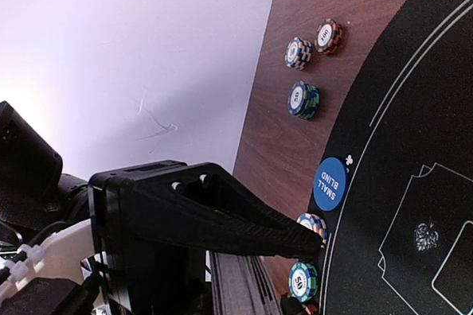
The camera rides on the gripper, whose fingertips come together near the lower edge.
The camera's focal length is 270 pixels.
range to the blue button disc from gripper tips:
16.7 cm.
